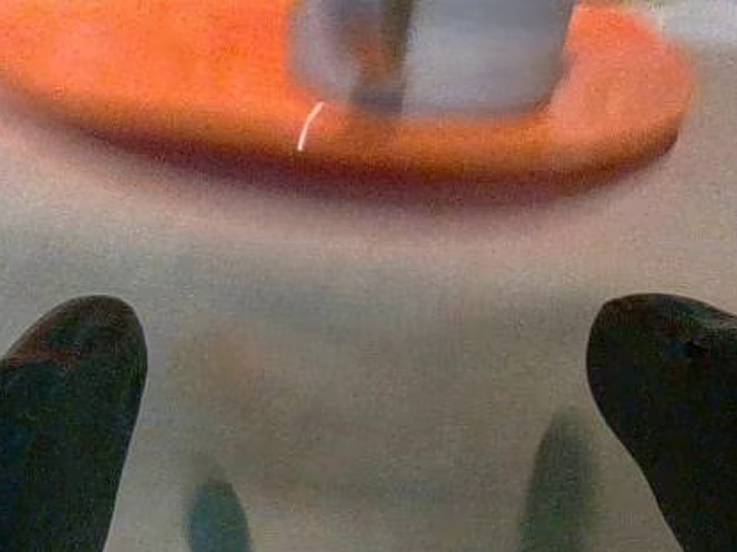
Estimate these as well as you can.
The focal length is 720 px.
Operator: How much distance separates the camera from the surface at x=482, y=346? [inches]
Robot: 5.5
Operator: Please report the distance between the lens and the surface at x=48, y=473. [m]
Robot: 0.066
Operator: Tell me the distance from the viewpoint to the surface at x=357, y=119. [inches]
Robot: 6.6
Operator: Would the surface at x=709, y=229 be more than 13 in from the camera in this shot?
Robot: No
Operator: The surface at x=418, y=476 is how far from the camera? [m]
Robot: 0.159
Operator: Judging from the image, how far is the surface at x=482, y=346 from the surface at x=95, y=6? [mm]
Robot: 183
